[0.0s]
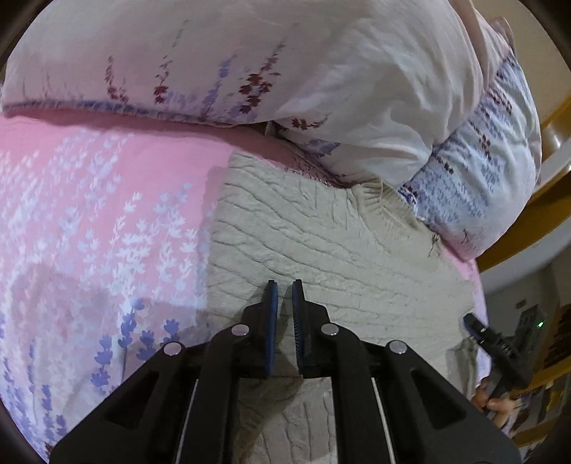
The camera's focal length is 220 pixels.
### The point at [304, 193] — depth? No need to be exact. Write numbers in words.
seventeen centimetres

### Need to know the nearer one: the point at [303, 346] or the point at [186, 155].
the point at [303, 346]

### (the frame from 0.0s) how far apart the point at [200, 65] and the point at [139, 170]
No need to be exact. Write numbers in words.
eight centimetres

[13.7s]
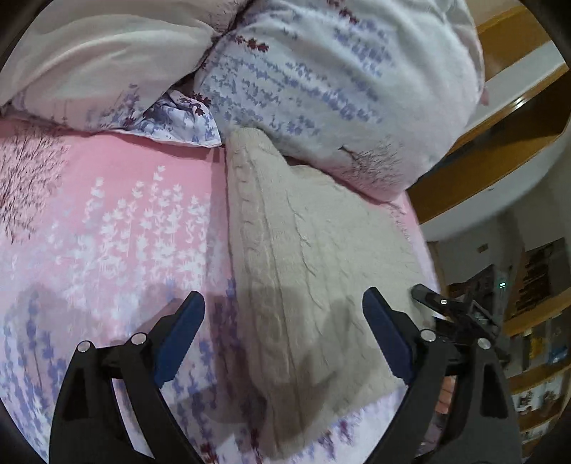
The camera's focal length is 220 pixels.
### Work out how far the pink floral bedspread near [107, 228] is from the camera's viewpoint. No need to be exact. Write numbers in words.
ten centimetres

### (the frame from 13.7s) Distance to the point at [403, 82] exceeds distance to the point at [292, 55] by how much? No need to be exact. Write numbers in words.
two centimetres

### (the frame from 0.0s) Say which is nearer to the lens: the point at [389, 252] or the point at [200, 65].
the point at [200, 65]

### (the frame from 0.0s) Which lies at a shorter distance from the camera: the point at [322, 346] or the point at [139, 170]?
the point at [322, 346]

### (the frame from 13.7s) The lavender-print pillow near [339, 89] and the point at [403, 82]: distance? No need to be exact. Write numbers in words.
eight centimetres

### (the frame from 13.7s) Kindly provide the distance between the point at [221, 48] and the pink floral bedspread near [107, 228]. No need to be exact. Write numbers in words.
seventeen centimetres

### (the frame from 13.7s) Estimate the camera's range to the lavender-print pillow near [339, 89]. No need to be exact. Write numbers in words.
sixteen centimetres

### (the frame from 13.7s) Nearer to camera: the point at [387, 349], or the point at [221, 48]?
the point at [387, 349]

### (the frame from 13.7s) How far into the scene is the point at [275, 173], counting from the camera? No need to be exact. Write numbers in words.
fifteen centimetres

